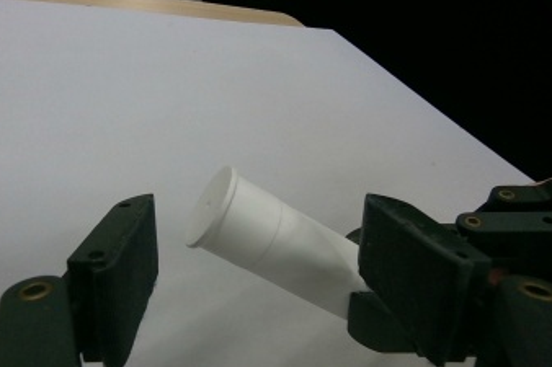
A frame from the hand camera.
The smooth white plastic tube: how long?
=> 0.056 m
How wide must the gripper open to fit around the smooth white plastic tube?
=> 0.023 m
Need depth of the smooth white plastic tube from the camera.
=> 0.100 m
